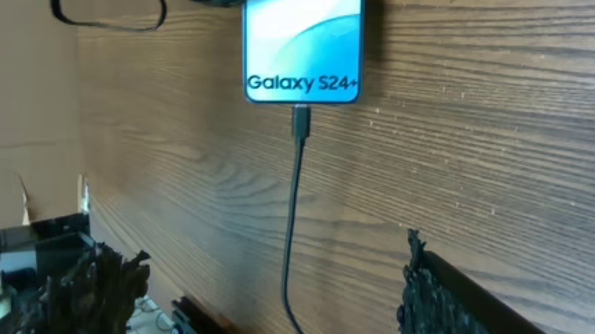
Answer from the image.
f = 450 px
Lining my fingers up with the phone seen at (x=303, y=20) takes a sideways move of 1.7 centimeters to the right.
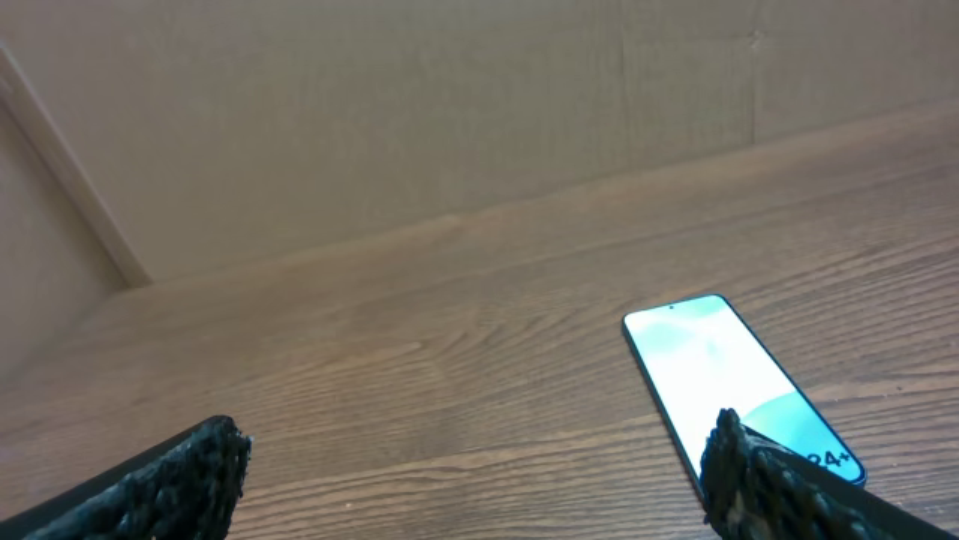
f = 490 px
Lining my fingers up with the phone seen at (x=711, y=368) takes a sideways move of 14.3 centimeters to the right.
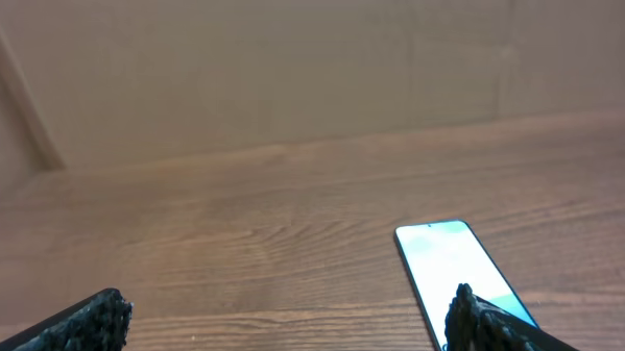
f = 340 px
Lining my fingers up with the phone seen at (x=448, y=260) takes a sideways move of 14.5 centimeters to the right.
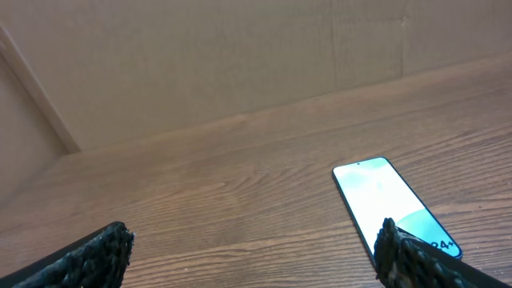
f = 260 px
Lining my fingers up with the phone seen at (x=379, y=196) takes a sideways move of 14.3 centimeters to the right.
